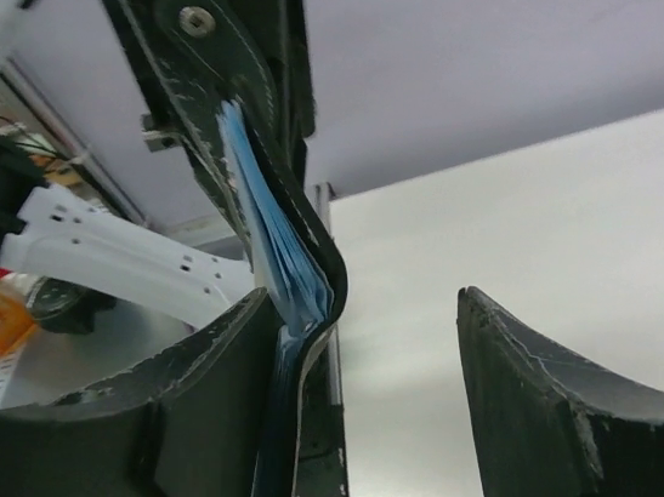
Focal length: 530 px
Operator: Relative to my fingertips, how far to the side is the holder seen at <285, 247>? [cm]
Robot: 2.0 cm left.
